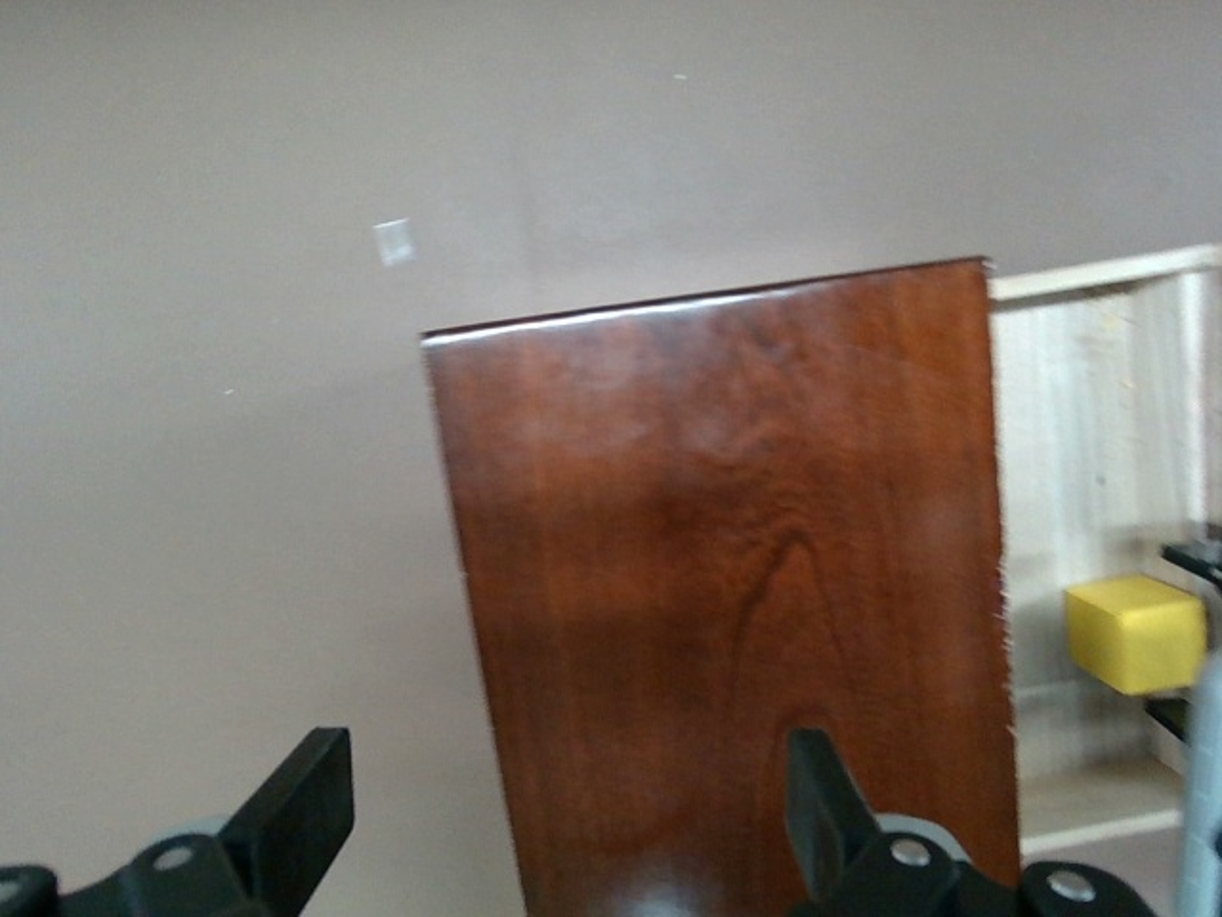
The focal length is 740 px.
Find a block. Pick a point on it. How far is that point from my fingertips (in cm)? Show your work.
Where the fingertips would meet: pixel (570, 746), depth ≈ 16.4 cm
Block: pixel (1135, 633), depth ≈ 40.1 cm
Ahead = object depth − fingertip depth = 40.1 − 16.4 = 23.7 cm
Right of the fingertips ≈ 29.3 cm
Down from the fingertips ≈ 2.9 cm
Distance = √(ahead² + right² + down²) = √(23.7² + 29.3² + 2.9²) = 37.8 cm
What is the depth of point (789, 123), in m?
0.51
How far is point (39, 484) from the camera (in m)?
0.54
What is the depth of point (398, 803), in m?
0.59
